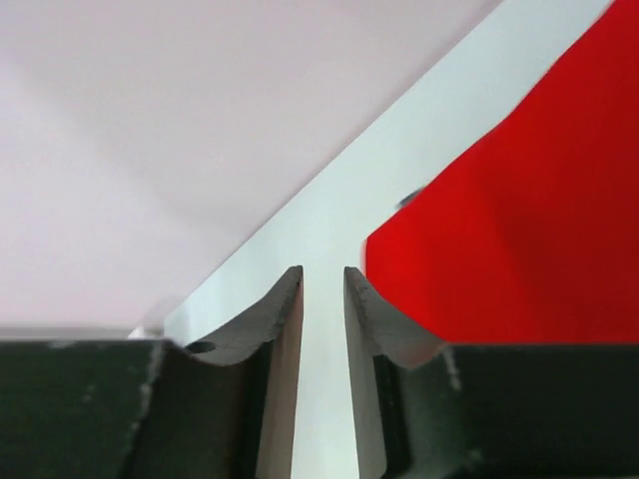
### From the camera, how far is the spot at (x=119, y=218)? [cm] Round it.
53 cm

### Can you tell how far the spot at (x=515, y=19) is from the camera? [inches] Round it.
15 in

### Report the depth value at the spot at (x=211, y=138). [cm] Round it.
45 cm

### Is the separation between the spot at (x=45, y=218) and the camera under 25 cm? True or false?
False

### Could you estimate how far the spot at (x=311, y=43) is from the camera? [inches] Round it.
15 in

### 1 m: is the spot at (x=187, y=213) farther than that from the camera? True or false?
False

